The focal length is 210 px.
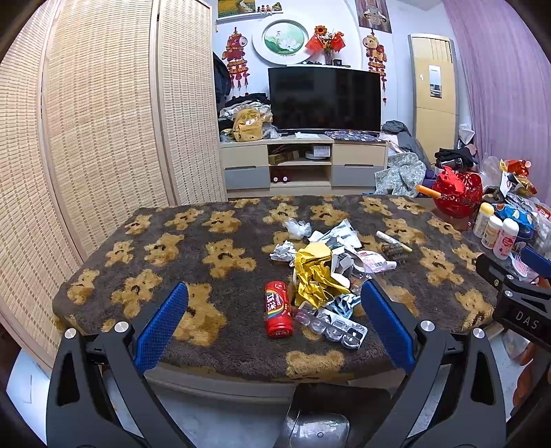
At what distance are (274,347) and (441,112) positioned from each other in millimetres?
2207

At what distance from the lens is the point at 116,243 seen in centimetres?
49.8

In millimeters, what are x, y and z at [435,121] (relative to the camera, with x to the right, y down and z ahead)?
(1493, -937, 1397)

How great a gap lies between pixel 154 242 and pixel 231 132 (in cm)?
142.1

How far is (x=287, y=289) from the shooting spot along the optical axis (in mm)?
351

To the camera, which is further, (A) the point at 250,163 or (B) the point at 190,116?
(A) the point at 250,163

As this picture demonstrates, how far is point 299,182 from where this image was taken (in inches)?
69.58

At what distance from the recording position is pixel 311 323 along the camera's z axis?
0.270 meters

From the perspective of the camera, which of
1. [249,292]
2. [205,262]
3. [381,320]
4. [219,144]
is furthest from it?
[219,144]

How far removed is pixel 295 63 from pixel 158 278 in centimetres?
214.2

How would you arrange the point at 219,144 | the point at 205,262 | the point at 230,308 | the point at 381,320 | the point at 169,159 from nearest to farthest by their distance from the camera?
the point at 381,320 < the point at 230,308 < the point at 205,262 < the point at 169,159 < the point at 219,144

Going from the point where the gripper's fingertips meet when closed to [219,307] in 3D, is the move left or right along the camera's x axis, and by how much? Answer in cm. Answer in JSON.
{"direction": "left", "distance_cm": 9.2}

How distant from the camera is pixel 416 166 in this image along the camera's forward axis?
1419mm

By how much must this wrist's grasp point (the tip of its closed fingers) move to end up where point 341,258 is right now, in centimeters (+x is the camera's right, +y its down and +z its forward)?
(9.3, 1.7, 15.8)

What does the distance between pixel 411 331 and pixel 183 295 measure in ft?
0.365

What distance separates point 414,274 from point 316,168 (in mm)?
1526

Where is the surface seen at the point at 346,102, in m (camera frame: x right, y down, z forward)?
(0.668, -1.118, 1.689)

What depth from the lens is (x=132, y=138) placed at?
617 mm

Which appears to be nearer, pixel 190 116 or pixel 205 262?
pixel 205 262

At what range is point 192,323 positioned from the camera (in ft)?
0.942

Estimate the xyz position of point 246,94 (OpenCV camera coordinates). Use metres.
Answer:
(-0.290, -1.272, 1.828)

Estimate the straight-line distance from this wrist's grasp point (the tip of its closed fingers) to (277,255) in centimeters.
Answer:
27.1

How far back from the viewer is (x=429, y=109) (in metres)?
1.388

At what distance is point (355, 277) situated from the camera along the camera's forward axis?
30.7cm

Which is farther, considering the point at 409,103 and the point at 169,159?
the point at 409,103

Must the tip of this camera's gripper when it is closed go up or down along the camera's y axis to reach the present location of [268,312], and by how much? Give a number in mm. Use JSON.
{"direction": "down", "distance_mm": 96}

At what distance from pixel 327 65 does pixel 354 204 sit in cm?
181.9
